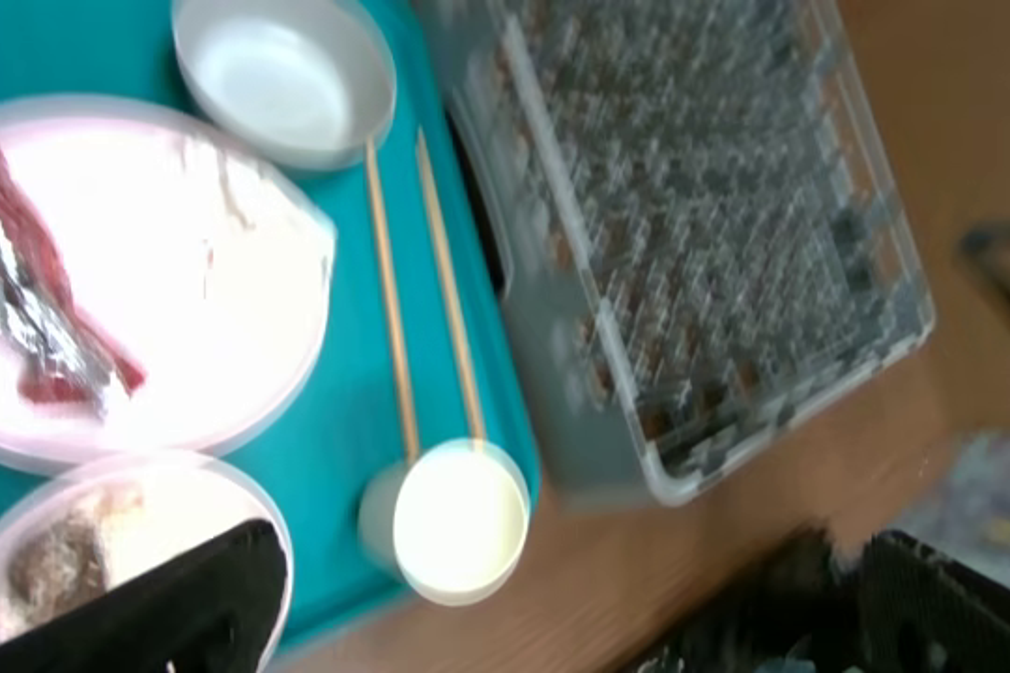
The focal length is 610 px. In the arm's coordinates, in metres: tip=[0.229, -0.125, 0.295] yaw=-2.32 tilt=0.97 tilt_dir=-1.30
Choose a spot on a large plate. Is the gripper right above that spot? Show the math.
Large plate: pixel (204, 290)
Spot straight below the gripper: (225, 539)
Error right in the image ~ -0.034 m
Error up in the image ~ 0.129 m
Image right, in the arm's axes = (cos(yaw), sin(yaw)) = (cos(-2.32), sin(-2.32)) = (-0.681, -0.732)
Image up, in the arm's axes = (-sin(yaw), cos(yaw)) = (0.732, -0.681)
Move = error right * image right + error up * image up = -0.034 * (-0.681, -0.732) + 0.129 * (0.732, -0.681) = (0.118, -0.063) m
New position = tip + move = (0.229, -0.125) + (0.118, -0.063) = (0.347, -0.188) m
Length of the move = sqrt(0.118**2 + (-0.063)**2) = 0.134 m
Lined up (within 0.02 m)? 0.134 >= 0.02, so no
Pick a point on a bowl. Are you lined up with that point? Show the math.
Bowl: pixel (283, 58)
Spot straight below the gripper: (225, 539)
Error right in the image ~ -0.021 m (as if seen from straight overhead; perspective puts the point's pixel right of the landing spot)
Error up in the image ~ 0.287 m
Image right, in the arm's axes = (cos(yaw), sin(yaw)) = (cos(-2.32), sin(-2.32)) = (-0.681, -0.732)
Image up, in the arm's axes = (-sin(yaw), cos(yaw)) = (0.732, -0.681)
Move = error right * image right + error up * image up = -0.021 * (-0.681, -0.732) + 0.287 * (0.732, -0.681) = (0.224, -0.180) m
New position = tip + move = (0.229, -0.125) + (0.224, -0.180) = (0.453, -0.305) m
Length of the move = sqrt(0.224**2 + (-0.180)**2) = 0.287 m
Lined up (within 0.02 m)? 0.287 >= 0.02, so no
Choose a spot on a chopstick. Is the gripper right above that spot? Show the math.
Chopstick: pixel (419, 146)
Spot straight below the gripper: (225, 539)
Error right in the image ~ 0.076 m
Error up in the image ~ 0.269 m
Image right, in the arm's axes = (cos(yaw), sin(yaw)) = (cos(-2.32), sin(-2.32)) = (-0.681, -0.732)
Image up, in the arm's axes = (-sin(yaw), cos(yaw)) = (0.732, -0.681)
Move = error right * image right + error up * image up = 0.076 * (-0.681, -0.732) + 0.269 * (0.732, -0.681) = (0.145, -0.239) m
New position = tip + move = (0.229, -0.125) + (0.145, -0.239) = (0.374, -0.364) m
Length of the move = sqrt(0.145**2 + (-0.239)**2) = 0.280 m
Lined up (within 0.02 m)? 0.280 >= 0.02, so no
